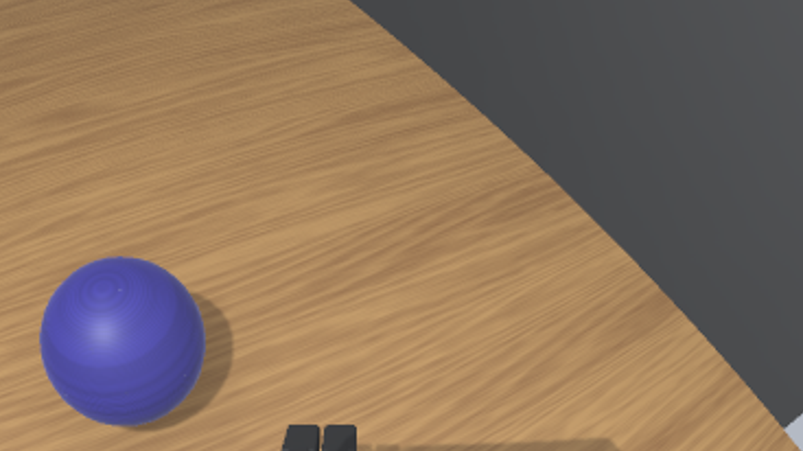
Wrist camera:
[request] Which is the closer one to the gripper tips, the point at (149,388) or the point at (289,362)?
1) the point at (289,362)
2) the point at (149,388)
[reply] 2)
[request] Please report the up or down distance, in the wrist camera image, between the gripper's pointing line and the ball located at (123,340).
[reply] 1.4 cm up.
[request] How far is the ball located at (123,340) laterally from where the fingertips are?
1) 7.1 cm to the right
2) 7.1 cm to the left
[reply] 2)
[request] How much left-right adjustment before the fingers are lined up with the point at (626,449)?
1) 13.0 cm to the left
2) 13.0 cm to the right
[reply] 2)
[request] How far does the hand need to go straight ahead to be even with the ball located at (123,340)?
1) 4.2 cm
2) 8.0 cm
[reply] 1)
